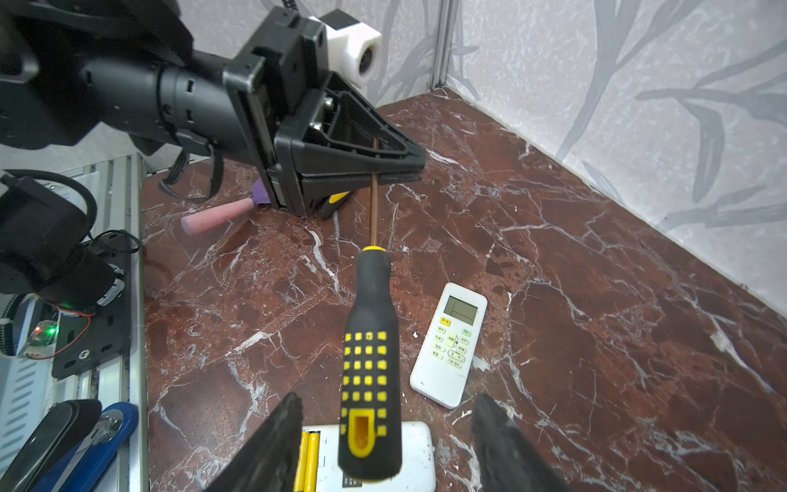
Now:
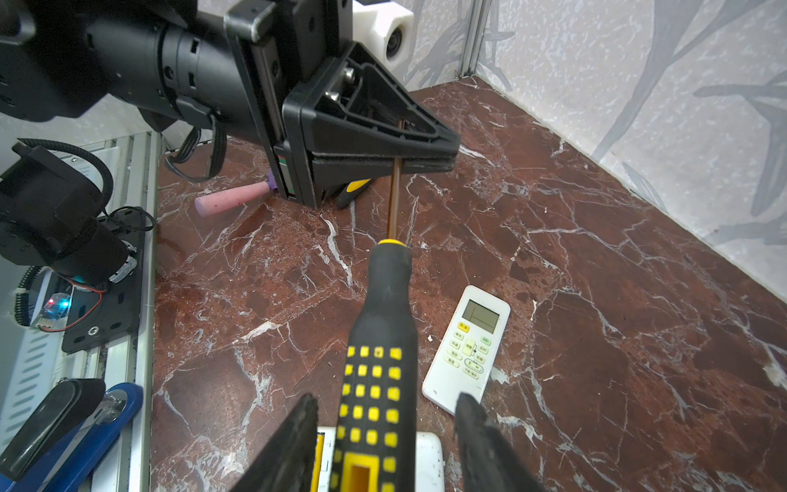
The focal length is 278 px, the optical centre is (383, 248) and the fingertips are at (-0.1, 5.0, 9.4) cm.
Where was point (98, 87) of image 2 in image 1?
[92, 117]
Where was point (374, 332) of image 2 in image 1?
[364, 321]
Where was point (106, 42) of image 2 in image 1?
[106, 80]
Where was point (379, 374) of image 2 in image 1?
[370, 351]
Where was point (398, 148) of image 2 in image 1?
[374, 165]
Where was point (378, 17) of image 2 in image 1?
[350, 40]
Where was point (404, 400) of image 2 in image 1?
[390, 369]
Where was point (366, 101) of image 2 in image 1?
[344, 120]
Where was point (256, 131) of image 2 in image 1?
[250, 156]
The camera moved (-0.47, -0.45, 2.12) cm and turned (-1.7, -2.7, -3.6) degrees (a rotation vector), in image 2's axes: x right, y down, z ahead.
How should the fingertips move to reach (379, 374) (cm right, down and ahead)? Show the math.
In image 1: (370, 351)
Lens distortion: small
Without the rotation = (370, 351) rotated by (1.7, 2.7, 3.6) degrees = (377, 341)
Shift in y = 341 - 374 = -33 px
Pixels from centre = 341 - 248 = 93 px
Depth = (focal length * move down - pixels from centre * move ahead) / shift = (278 * (-0.45) - 93 * 2.12) / (-33) = (-125.1 - 197.16) / (-33) = -322.26 / (-33) = 9.8 cm
Right of the camera ~ -0.1 cm
Down from the camera ~ 4.1 cm
From the fingertips = (right, down, depth) - fingertips = (-0.1, 4.1, 9.8) - (-0.1, 5.0, 9.4) = (0.0, -0.9, 0.4) cm
Between the fingers? maybe
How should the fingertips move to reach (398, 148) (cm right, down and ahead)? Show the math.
In image 1: (374, 165)
Lens distortion: small
Without the rotation = (374, 165) rotated by (1.7, 2.7, 3.6) degrees = (393, 156)
Shift in y = 156 - 148 = 8 px, too small to triangulate
Depth by eye ~ 14.1 cm
Right of the camera ~ 0.8 cm
Down from the camera ~ -4.7 cm
From the fingertips = (right, down, depth) - fingertips = (0.8, -4.7, 14.1) - (-0.1, 5.0, 9.4) = (0.9, -9.7, 4.7) cm
Between the fingers? no
